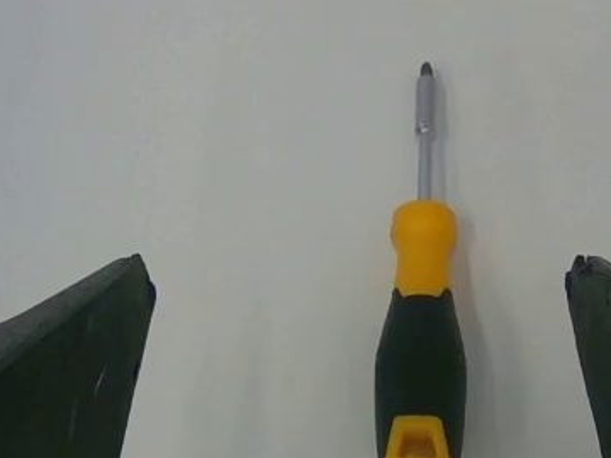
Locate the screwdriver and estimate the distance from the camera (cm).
x=423, y=350, 25.0 cm

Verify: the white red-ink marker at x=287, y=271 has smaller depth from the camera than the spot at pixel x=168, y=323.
not found

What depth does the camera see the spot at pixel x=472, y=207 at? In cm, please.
30.4 cm

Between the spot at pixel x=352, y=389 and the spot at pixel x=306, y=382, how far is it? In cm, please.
1.8 cm

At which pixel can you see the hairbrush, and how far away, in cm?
not visible

